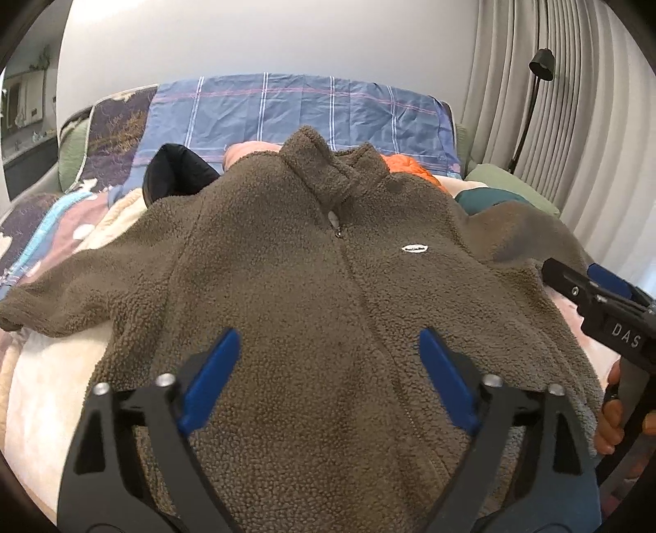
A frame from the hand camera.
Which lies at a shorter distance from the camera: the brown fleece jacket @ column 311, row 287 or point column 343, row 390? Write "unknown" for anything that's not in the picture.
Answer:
Point column 343, row 390.
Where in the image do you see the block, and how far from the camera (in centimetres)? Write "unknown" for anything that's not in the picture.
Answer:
unknown
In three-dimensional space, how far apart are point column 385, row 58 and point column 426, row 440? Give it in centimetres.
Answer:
Just about 152.2 cm.
